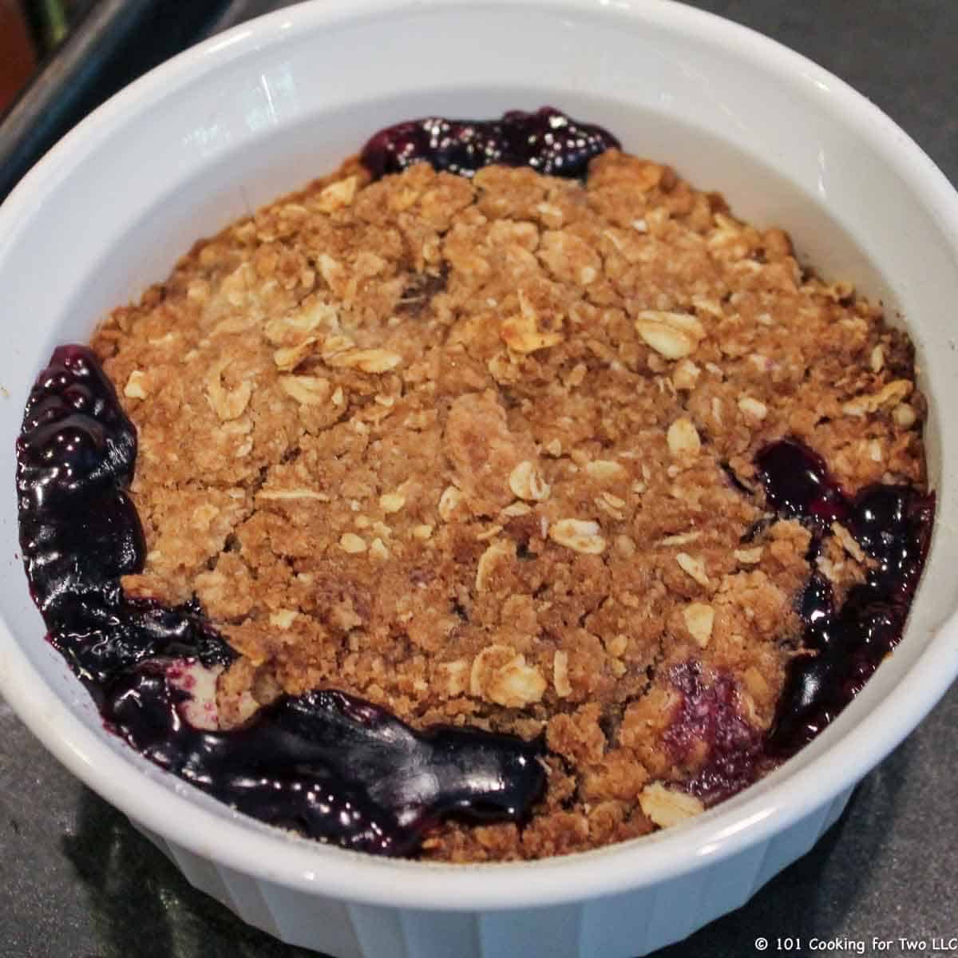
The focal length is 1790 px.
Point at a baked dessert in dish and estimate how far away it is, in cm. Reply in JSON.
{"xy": [480, 497], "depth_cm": 26.7}
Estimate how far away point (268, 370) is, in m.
0.281
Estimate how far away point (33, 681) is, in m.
0.236
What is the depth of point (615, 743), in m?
0.251
